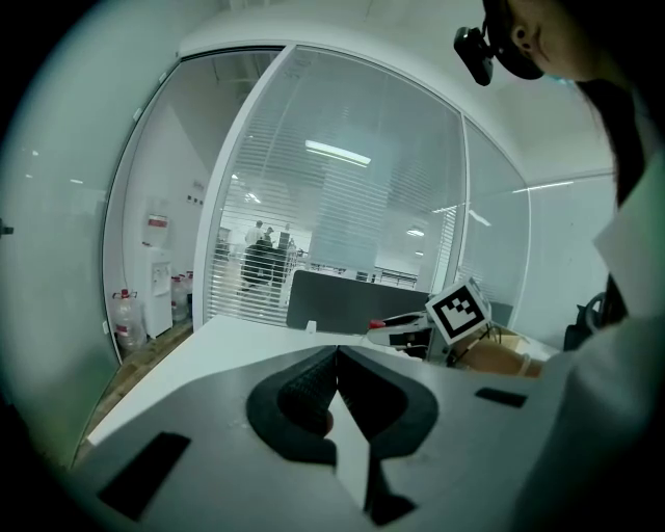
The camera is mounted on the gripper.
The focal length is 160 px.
> dist the spot at (x=326, y=298) to the spot at (x=207, y=312)? Measure in millimeters. Number only.
528
> Say which is nearer to the lens: the spot at (x=207, y=312) or the spot at (x=470, y=224).
spot at (x=207, y=312)
> How far does the spot at (x=347, y=312) sit from the spot at (x=406, y=182)? Measure in millimeters. Number only.
694
> camera to the spot at (x=347, y=312) distance pls
Measure in millimeters. Number only.
641
> What is the true 3D distance from the spot at (x=470, y=224) to the spot at (x=285, y=205)? Measure in millimeters. Number only.
1057
> Can you tell how far the spot at (x=350, y=150) is from the camera? Measure in millimeters. Number only.
625
> Estimate the camera's range to the spot at (x=406, y=182). Measure in millimeters. Number only.
695
